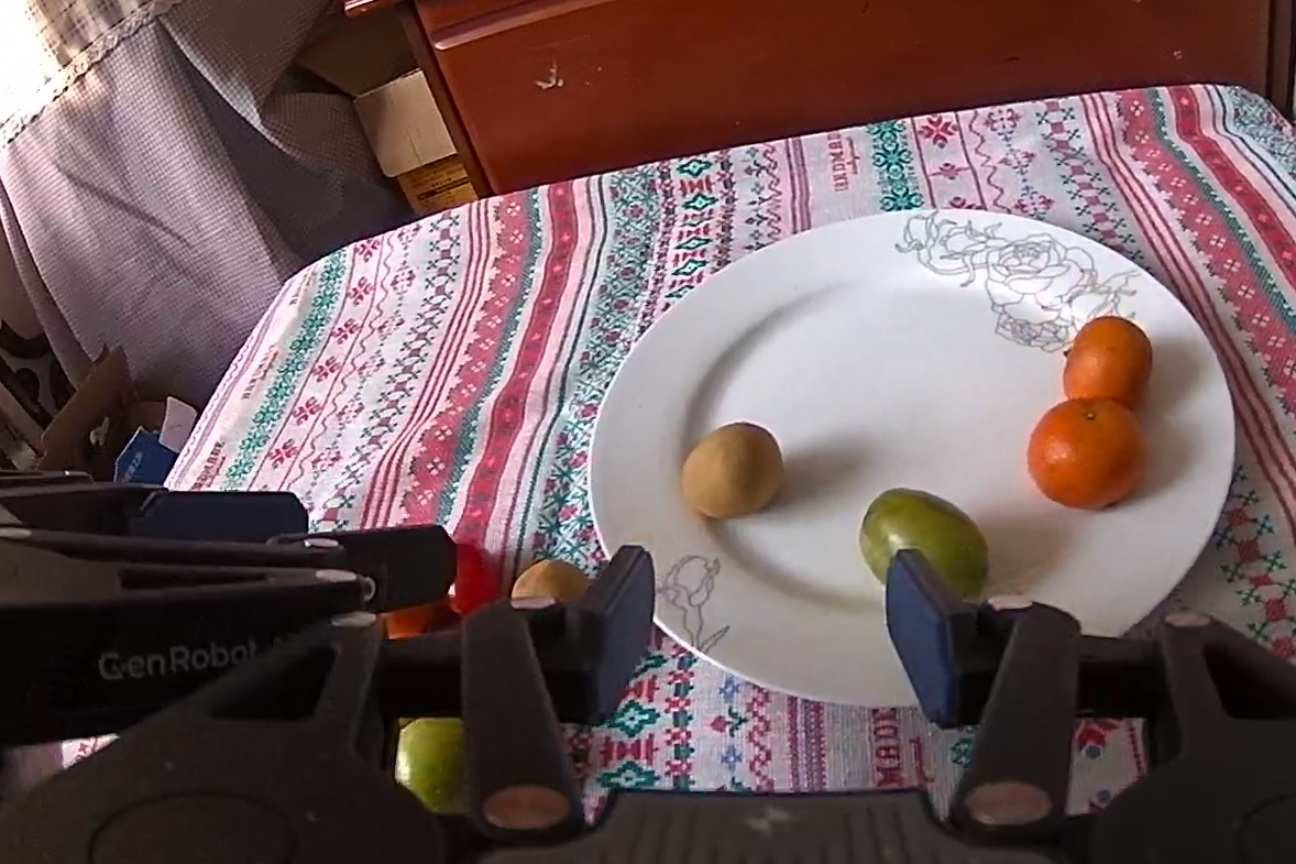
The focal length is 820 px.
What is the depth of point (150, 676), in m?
0.078
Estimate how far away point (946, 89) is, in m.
0.381
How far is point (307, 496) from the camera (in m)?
0.307
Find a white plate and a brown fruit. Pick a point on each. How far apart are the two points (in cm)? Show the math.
White plate: at (842, 338), depth ≈ 29.9 cm
Brown fruit: at (732, 469), depth ≈ 23.5 cm
Gap in the image plane ≈ 5.5 cm
Depth gap = 29.9 − 23.5 = 6.4 cm
Total distance = √(gap in the image plane² + depth gap²) = √(5.5² + 6.4²) = 8.4 cm
